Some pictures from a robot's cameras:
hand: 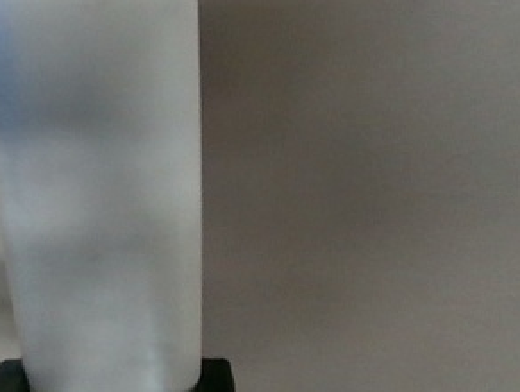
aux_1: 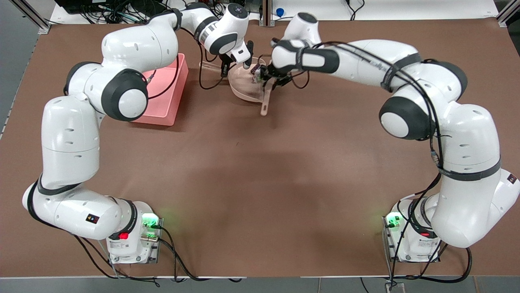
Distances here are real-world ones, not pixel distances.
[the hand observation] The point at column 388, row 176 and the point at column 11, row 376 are 115 mm apart.
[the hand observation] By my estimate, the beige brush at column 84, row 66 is 102 mm from the camera.
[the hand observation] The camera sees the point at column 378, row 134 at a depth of 199 mm.
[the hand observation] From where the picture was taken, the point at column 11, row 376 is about 144 mm away.
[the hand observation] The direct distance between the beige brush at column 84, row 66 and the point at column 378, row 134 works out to 114 mm.
